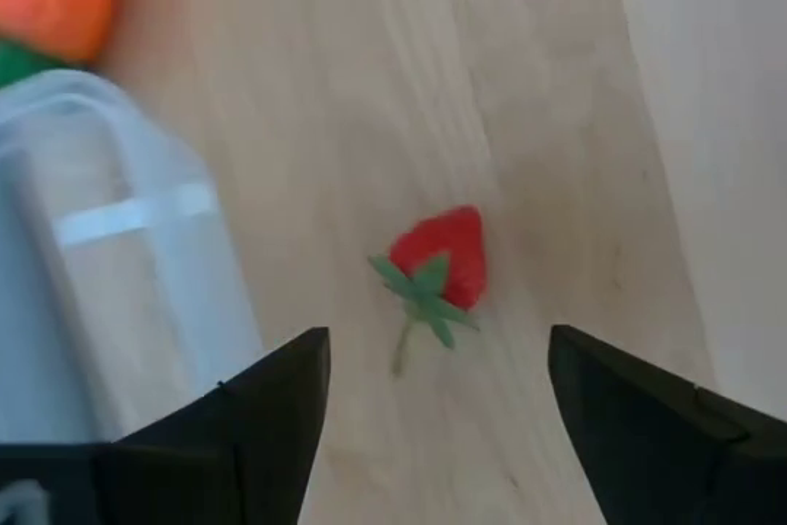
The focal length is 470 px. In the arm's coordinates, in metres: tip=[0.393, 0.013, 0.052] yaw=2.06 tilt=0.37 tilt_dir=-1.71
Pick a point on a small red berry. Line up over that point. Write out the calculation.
Small red berry: pixel (445, 263)
Spot straight below the gripper: (464, 308)
Offset right in the image ≈ -0.006 m
Offset up in the image ≈ 0.014 m
Image right, in the arm's axes = (cos(yaw), sin(yaw)) = (cos(2.06), sin(2.06)) = (-0.470, 0.883)
Image up, in the arm's axes = (-sin(yaw), cos(yaw)) = (-0.883, -0.470)
Move = offset right × image right + offset up × image up = -0.006 × (-0.470, 0.883) + 0.014 × (-0.883, -0.470) = (-0.010, -0.012) m
Goal = tip + move = (0.393, 0.013) + (-0.010, -0.012) = (0.383, 0.001) m
Distance to move = √((-0.010)² + (-0.012)²) = 0.016 m
Lined up before the move (within 0.02 m)? 0.016 < 0.02, so yes
